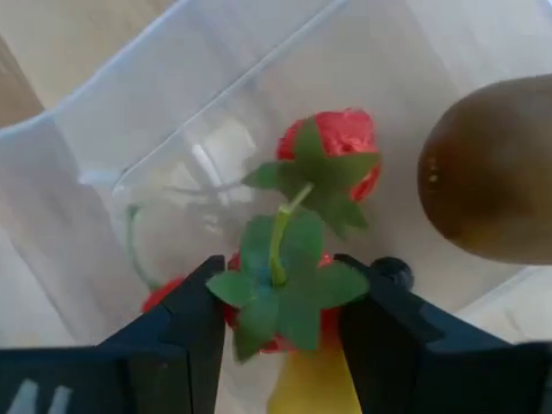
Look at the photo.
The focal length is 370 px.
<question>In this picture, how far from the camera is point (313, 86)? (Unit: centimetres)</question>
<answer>Estimated at 14 cm.</answer>
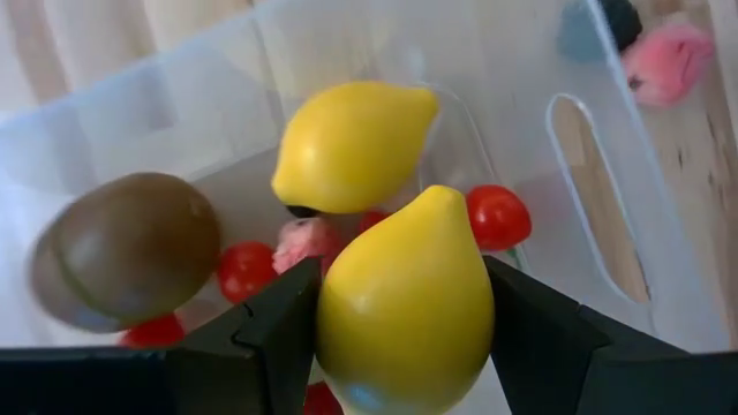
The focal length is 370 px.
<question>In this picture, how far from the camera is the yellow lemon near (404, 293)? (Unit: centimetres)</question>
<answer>Estimated at 8 cm.</answer>
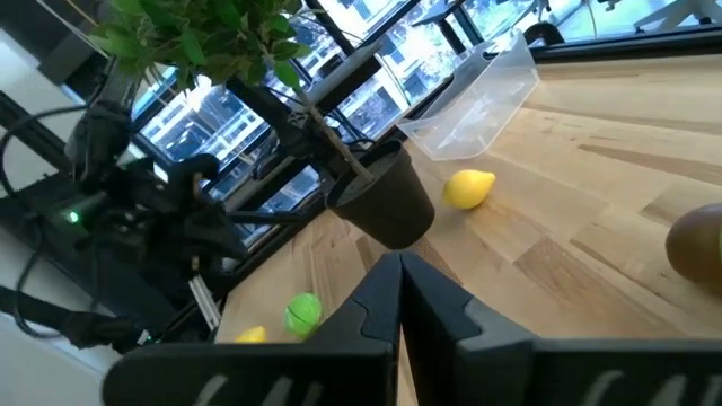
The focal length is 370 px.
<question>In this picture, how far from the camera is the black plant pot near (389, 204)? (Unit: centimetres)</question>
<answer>Estimated at 42 cm.</answer>
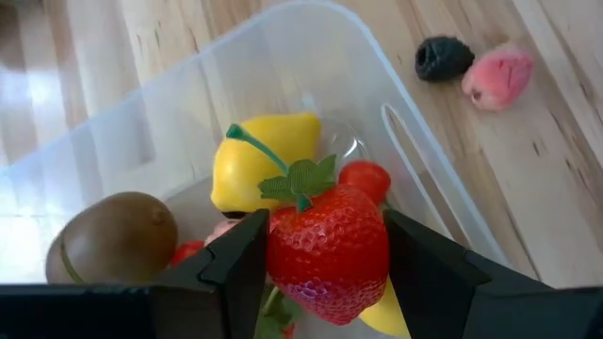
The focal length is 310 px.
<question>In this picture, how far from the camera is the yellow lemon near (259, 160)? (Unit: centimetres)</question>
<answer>Estimated at 13 cm.</answer>
